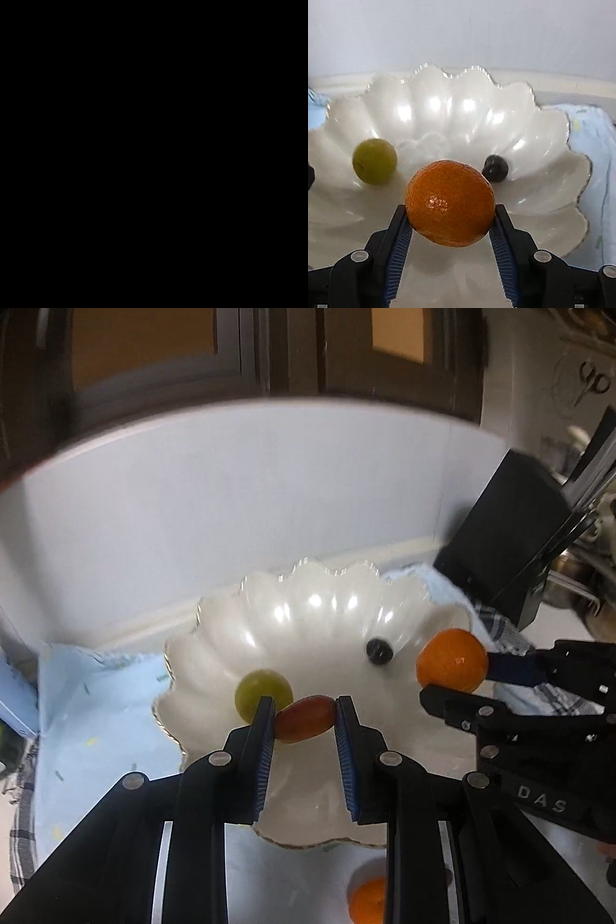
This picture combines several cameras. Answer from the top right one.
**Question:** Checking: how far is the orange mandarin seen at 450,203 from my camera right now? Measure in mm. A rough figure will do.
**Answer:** 99

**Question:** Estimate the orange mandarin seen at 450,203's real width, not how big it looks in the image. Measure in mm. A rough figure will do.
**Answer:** 43

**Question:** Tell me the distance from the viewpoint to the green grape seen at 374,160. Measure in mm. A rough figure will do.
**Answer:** 228

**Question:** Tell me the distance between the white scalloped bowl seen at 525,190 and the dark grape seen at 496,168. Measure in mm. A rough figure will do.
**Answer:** 36

